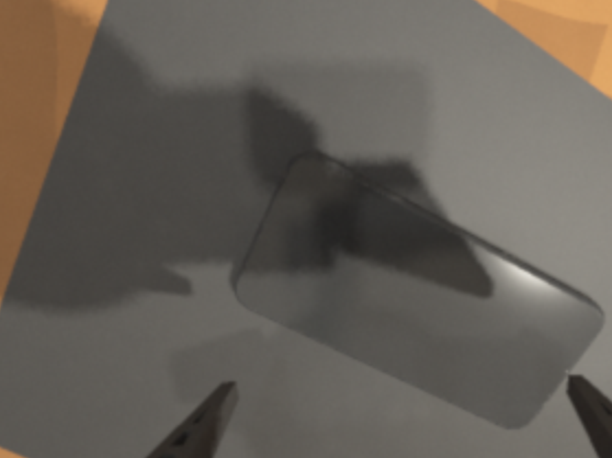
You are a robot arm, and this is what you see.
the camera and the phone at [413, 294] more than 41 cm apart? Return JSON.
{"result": false}
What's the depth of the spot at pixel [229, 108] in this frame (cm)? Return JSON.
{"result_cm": 20.0}
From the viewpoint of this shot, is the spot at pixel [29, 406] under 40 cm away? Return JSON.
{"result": true}
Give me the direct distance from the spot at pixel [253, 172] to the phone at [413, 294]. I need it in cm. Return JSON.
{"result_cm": 7.7}
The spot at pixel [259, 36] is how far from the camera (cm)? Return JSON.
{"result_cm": 19.3}
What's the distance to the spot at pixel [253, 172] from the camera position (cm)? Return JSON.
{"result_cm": 20.4}
